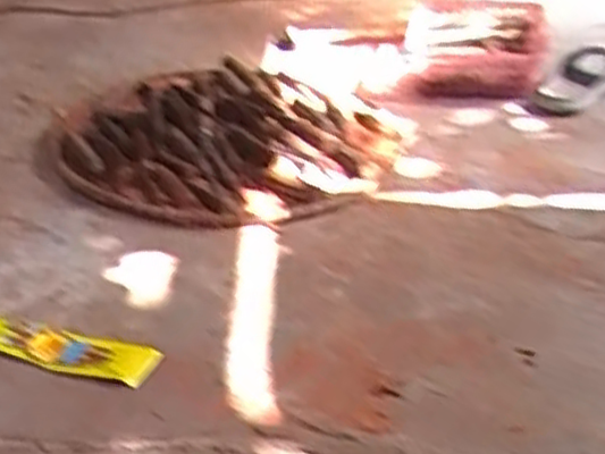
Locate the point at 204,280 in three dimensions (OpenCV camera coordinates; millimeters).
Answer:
(-108, 60, 907)

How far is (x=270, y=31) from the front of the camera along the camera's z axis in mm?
1568

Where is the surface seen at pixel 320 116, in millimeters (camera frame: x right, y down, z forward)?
(27, -165, 1226)

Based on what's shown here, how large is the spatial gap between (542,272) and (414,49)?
57.6 centimetres

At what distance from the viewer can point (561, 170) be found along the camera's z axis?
1.243m

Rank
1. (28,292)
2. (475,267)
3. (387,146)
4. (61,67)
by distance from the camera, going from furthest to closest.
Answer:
(61,67)
(387,146)
(475,267)
(28,292)

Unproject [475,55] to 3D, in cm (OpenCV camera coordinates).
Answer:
(34.5, -34.5, 166.0)

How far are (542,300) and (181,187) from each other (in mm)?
458

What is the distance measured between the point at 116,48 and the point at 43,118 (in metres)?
0.359

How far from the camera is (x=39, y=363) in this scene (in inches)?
30.34

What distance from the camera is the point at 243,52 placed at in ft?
4.966

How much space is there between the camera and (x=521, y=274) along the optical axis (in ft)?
3.322

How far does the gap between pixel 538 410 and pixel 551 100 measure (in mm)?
812

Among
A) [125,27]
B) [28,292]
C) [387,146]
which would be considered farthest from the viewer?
[125,27]

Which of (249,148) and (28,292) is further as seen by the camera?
(249,148)

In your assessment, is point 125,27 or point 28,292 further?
point 125,27

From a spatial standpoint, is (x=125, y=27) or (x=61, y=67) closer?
(x=61, y=67)

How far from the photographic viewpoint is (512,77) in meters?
1.501

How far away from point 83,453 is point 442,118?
2.895 feet

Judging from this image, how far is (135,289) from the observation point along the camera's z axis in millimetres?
896

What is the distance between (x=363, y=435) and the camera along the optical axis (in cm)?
68.2

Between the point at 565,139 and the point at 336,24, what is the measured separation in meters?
0.529

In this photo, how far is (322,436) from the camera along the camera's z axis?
26.75 inches
